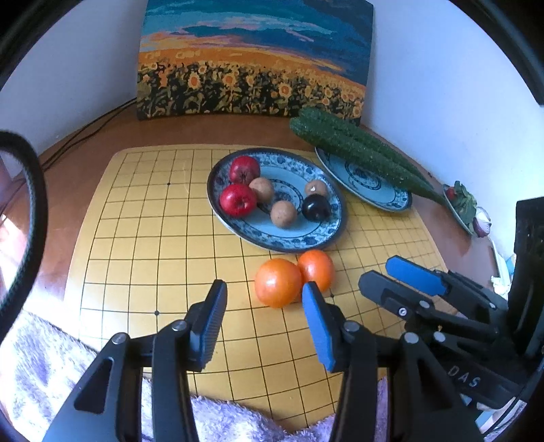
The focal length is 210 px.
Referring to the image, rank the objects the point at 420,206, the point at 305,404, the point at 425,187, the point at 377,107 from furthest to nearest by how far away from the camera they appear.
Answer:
the point at 377,107 → the point at 420,206 → the point at 425,187 → the point at 305,404

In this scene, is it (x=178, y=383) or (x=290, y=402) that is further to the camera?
(x=290, y=402)

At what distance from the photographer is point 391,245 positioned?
22.0 centimetres

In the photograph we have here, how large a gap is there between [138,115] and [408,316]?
434 mm

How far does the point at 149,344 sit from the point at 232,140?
28.1 centimetres

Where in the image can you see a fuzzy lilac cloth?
[44, 367]

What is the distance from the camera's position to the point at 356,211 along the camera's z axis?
0.791 ft

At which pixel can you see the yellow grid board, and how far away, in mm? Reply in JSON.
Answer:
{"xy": [142, 245], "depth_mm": 158}

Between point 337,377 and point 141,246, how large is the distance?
0.193m

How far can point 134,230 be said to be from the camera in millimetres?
164

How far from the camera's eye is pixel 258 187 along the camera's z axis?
0.611ft

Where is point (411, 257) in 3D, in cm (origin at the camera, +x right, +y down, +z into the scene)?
(19.2, 3.3, 21.7)

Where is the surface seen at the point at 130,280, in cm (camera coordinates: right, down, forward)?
(-10.4, 3.8, 13.8)

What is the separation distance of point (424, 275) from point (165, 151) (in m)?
0.311

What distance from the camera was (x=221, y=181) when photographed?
207 mm

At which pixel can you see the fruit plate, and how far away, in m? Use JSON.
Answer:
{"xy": [319, 238], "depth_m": 0.191}

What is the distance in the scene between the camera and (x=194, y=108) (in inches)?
12.08

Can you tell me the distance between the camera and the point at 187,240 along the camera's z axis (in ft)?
0.559

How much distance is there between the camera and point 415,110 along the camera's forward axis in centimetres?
36.6

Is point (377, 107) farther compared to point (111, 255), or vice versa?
point (377, 107)
